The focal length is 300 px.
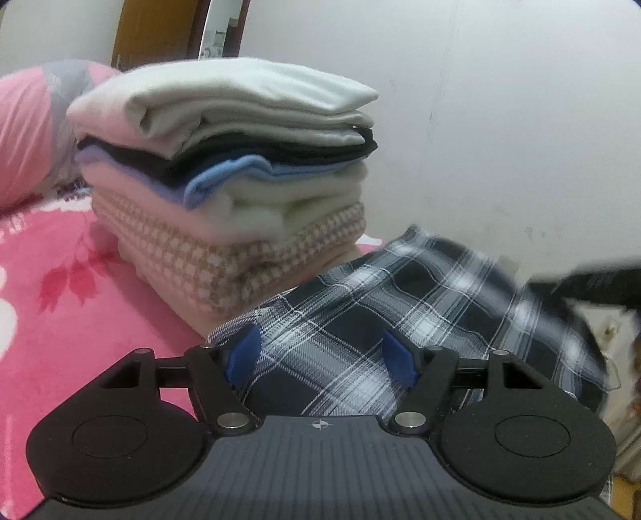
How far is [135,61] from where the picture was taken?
143.6 centimetres

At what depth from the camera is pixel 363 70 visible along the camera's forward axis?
1.105 m

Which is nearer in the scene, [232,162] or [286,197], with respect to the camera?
[232,162]

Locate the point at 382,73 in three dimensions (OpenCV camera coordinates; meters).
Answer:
(0.253, -0.797, 1.057)

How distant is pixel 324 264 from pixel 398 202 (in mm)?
968

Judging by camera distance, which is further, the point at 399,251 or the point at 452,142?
the point at 452,142

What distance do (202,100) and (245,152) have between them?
0.143 ft

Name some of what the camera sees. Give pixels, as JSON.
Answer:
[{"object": "pink pillow", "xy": [28, 132]}, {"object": "pink floral bedspread", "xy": [60, 288]}]

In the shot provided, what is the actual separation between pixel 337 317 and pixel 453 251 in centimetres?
13.5

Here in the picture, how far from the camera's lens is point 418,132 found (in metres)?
1.051

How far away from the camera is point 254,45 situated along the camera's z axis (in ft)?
4.817

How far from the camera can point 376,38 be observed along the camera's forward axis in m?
1.011

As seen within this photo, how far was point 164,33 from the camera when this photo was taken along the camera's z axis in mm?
1554

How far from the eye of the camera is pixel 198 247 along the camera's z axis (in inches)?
7.63

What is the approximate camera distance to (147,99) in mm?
116

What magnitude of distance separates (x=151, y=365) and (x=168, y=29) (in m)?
2.671

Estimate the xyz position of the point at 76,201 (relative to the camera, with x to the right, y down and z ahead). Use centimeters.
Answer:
(-45.2, -11.2, 39.9)

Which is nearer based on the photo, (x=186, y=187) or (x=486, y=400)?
(x=486, y=400)
